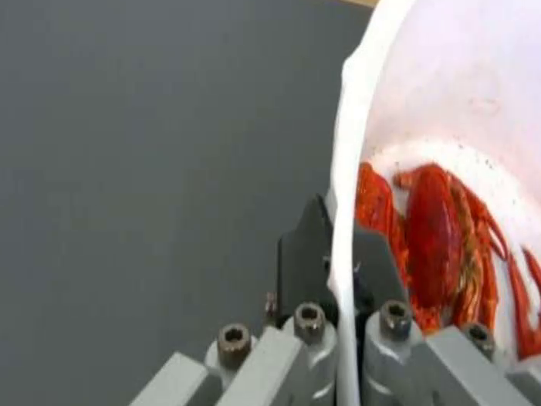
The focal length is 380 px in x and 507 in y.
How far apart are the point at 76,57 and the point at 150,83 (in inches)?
2.26

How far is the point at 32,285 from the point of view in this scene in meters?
0.205

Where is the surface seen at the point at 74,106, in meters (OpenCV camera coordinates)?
(-0.137, -0.051, 0.272)

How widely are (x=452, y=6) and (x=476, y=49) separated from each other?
0.098ft

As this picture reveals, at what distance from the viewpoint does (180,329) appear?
0.205m

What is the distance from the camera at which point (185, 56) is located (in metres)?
0.319

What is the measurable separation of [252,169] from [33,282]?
0.462 ft

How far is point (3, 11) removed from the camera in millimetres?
308

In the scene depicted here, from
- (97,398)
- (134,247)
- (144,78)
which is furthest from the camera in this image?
(144,78)

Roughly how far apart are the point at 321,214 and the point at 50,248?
0.163m

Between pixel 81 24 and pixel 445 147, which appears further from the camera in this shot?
pixel 81 24

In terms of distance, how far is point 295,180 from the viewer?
27.2 centimetres

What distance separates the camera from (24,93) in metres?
0.270

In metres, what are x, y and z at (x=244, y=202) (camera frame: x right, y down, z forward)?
(-0.017, 0.000, 0.255)

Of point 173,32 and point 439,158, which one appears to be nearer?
point 439,158

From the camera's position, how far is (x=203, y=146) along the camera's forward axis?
0.274 metres

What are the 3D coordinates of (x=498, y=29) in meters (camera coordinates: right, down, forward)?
(0.109, -0.062, 0.175)

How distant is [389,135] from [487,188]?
63 millimetres

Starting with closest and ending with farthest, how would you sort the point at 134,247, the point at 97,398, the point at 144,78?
the point at 97,398
the point at 134,247
the point at 144,78

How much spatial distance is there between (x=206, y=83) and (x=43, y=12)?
139 millimetres

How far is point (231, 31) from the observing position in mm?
347

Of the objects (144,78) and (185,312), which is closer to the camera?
(185,312)

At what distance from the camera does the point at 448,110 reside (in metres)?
0.204
